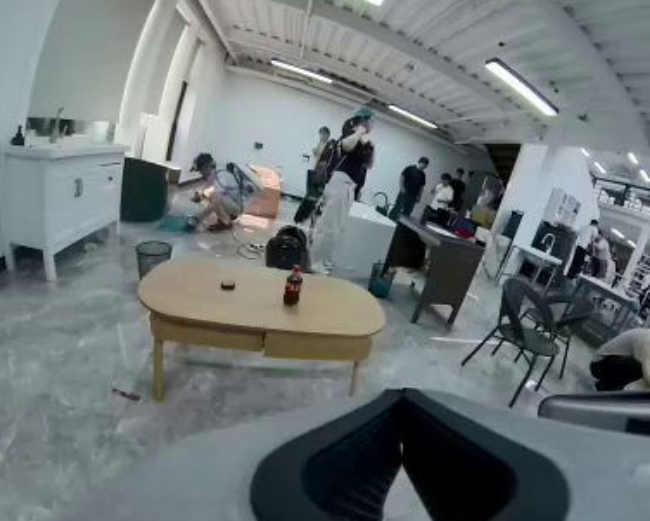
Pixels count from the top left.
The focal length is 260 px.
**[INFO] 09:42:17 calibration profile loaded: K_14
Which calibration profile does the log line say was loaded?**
K_14

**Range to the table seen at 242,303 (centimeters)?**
About 102 cm.

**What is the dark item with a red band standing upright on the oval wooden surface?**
A bottle of dark soda

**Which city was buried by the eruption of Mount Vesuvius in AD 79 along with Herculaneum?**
The Roman city of Pompeii was buried in that eruption.

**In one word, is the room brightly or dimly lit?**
Brightly

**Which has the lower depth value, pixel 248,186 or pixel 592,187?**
Pixel 248,186.

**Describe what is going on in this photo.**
Several people are standing, crouching and moving around a large, bright indoor space with white walls and a grey marbled floor. A light wooden table sits near the front, with chairs, desks, a white cabinet and other furniture spread around the room. Dark parts of what looks like a gripper show at the bottom of the view.

